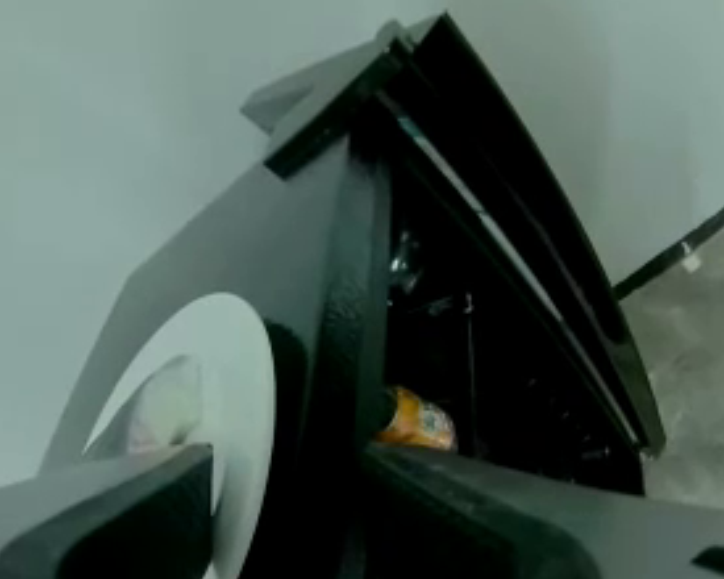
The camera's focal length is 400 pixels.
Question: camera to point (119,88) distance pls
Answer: About 17 inches

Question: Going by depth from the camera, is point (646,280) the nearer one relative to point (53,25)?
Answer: No

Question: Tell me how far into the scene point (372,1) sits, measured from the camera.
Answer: About 17 inches

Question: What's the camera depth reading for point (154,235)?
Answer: About 23 inches

